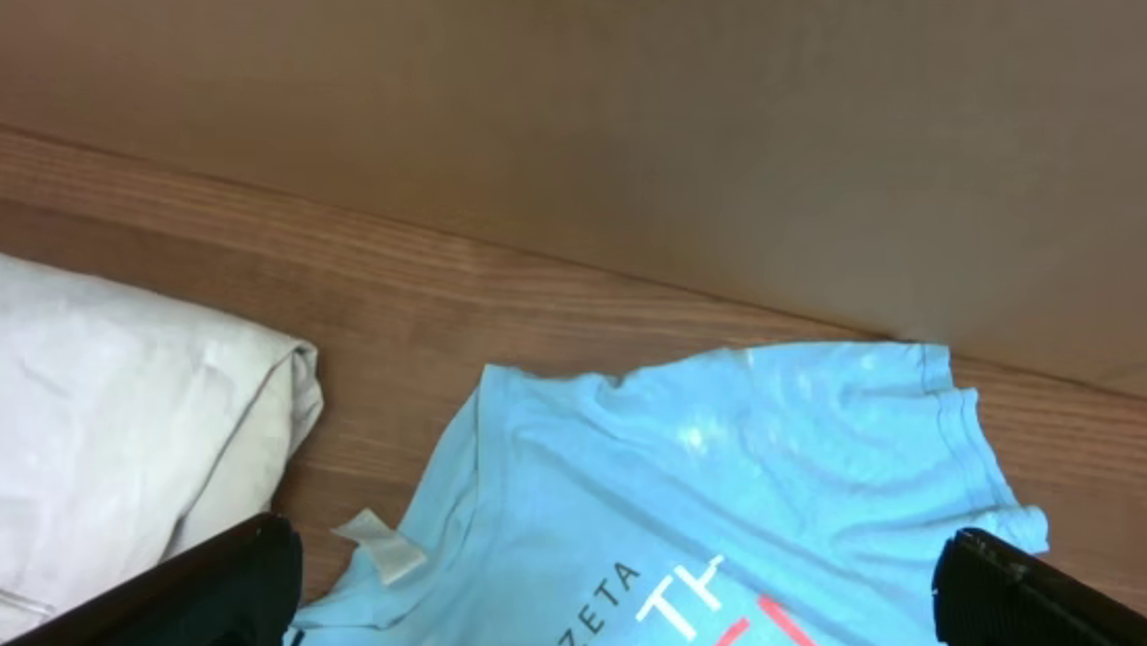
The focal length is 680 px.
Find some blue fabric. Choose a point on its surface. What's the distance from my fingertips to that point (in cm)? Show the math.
Where the fingertips would meet: at (616, 552), depth ~ 9.5 cm
Blue fabric: at (684, 518), depth ~ 40.3 cm
Forward = object depth - fingertip depth = 40.3 - 9.5 = 30.8 cm
Right of the fingertips ~ 3.7 cm
Down from the fingertips ~ 8.9 cm
Total distance = sqrt(forward**2 + right**2 + down**2) = sqrt(30.8**2 + 3.7**2 + 8.9**2) = 32.3 cm
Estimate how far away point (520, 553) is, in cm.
38.2
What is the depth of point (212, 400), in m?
0.326
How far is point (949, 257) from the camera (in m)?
0.343
